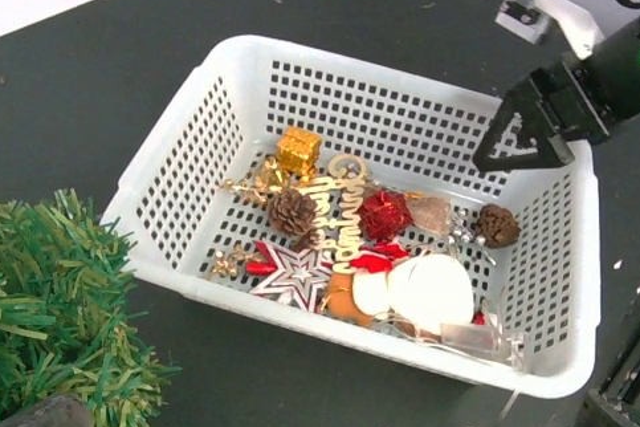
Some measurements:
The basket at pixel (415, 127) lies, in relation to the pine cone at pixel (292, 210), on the right side of it in the image.
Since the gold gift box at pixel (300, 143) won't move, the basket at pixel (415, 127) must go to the left in the image to meet it.
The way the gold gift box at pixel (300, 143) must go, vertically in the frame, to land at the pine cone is down.
